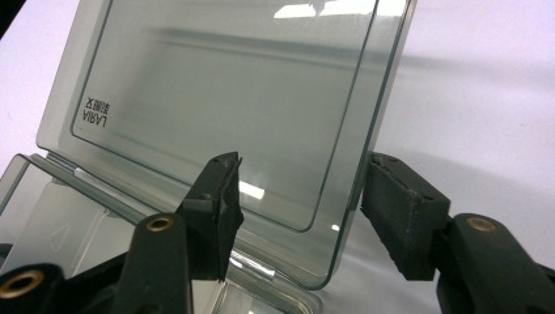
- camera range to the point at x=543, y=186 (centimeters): 10.7
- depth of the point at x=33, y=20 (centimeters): 30.6
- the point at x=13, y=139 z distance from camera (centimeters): 25.2
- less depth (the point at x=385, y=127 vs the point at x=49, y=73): point at x=385, y=127
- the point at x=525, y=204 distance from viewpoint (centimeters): 10.7
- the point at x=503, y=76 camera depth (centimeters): 12.3
